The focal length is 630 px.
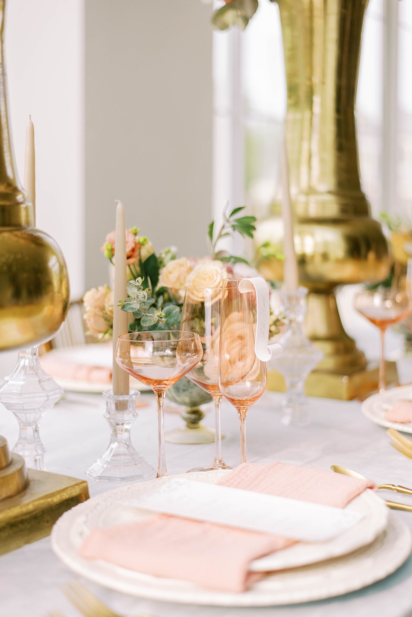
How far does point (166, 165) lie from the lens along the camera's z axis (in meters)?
2.77

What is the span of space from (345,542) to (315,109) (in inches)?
40.4

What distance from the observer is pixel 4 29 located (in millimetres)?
574

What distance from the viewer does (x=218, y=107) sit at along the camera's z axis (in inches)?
134

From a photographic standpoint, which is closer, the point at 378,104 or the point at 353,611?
the point at 353,611

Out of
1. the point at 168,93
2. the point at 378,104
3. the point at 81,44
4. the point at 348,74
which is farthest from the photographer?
the point at 378,104

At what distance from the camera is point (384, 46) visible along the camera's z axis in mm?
5312

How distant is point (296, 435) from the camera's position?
3.04 feet

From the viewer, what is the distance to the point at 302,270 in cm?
123

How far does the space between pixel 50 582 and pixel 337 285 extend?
0.90 metres

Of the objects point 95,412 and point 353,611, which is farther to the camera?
point 95,412

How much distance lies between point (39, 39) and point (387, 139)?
378cm

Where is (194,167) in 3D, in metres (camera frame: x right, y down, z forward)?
(-0.06, -0.66, 2.95)

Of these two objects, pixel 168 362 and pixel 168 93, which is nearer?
pixel 168 362

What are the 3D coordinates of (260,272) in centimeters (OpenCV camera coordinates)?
(12, -8, 133)

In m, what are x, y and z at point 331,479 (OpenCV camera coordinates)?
(0.11, 0.15, 0.56)

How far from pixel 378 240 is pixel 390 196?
4500 mm

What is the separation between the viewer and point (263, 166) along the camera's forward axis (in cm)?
372

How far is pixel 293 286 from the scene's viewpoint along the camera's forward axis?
106 cm

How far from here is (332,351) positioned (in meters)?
1.21

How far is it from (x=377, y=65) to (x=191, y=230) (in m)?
3.22

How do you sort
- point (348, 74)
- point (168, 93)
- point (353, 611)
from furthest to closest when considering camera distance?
1. point (168, 93)
2. point (348, 74)
3. point (353, 611)

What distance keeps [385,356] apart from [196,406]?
82cm
